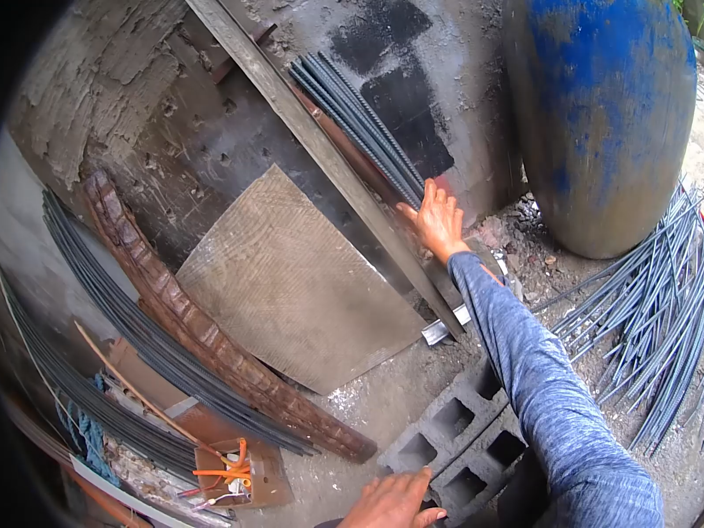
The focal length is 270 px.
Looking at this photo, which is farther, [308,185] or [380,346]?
[380,346]

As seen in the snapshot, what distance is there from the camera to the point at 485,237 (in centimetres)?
81.8

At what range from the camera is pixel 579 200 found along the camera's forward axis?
423 mm

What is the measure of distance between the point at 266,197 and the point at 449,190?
1.619 feet

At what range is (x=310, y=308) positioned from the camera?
641mm

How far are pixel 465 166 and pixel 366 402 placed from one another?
0.743 metres

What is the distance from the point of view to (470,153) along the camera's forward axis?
2.108ft

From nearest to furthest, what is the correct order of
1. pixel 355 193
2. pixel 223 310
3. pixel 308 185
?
1. pixel 355 193
2. pixel 308 185
3. pixel 223 310

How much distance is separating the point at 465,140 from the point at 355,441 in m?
0.834

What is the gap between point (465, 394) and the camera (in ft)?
1.513

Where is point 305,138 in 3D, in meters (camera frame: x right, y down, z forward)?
(-0.072, -0.179, 0.359)

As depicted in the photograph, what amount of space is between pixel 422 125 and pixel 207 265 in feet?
1.905

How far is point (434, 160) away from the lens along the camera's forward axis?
0.635 m

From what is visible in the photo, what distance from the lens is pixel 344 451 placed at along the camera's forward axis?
574mm

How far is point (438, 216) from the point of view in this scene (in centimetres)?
47.1

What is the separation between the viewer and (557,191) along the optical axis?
47.2 cm

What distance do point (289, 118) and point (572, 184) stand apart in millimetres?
554

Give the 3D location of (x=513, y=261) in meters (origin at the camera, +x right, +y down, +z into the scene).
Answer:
(0.498, -0.010, 0.731)

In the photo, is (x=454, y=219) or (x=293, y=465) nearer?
(x=454, y=219)

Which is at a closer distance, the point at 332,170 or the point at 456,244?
the point at 332,170

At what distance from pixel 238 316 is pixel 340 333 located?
26.9 cm

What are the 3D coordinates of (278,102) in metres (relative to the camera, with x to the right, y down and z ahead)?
(-0.110, -0.223, 0.319)

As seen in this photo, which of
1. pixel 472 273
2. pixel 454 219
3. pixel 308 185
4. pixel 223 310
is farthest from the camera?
pixel 223 310
